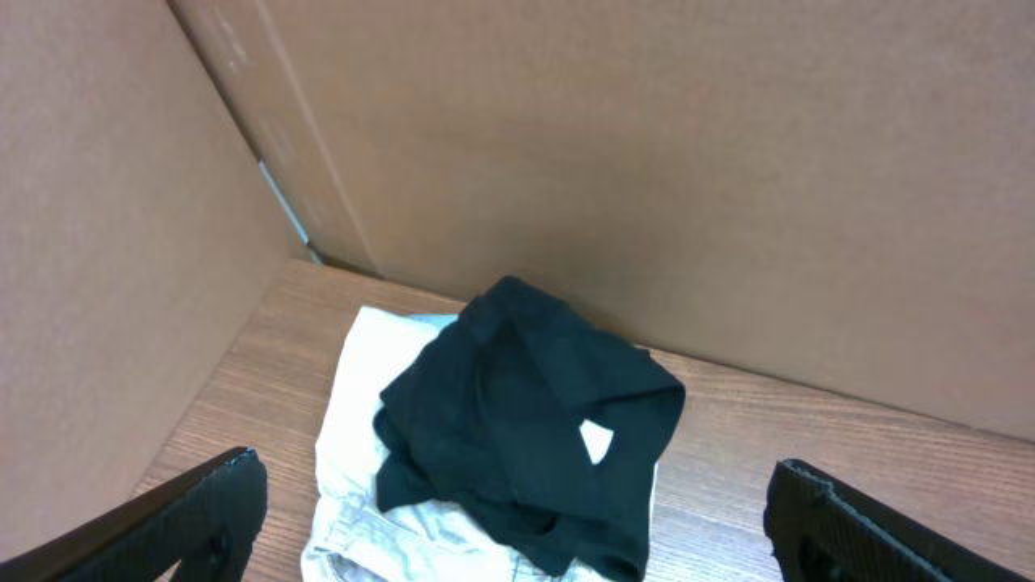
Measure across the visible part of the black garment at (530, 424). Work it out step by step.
True span ≈ 21.2 cm
Edge pixels: (399, 375), (652, 471)
Span in pixels = √((652 − 399)² + (471 − 375)²) = 271 px
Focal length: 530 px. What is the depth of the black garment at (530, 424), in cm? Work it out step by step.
Distance = focal length × true span / span in pixels = 530 × 21.2 / 271 = 41.5 cm
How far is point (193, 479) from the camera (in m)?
0.077
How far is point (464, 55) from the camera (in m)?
0.336
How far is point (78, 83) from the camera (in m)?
0.362
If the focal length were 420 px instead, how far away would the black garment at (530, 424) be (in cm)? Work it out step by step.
Distance = focal length × true span / span in pixels = 420 × 21.2 / 271 = 32.9 cm
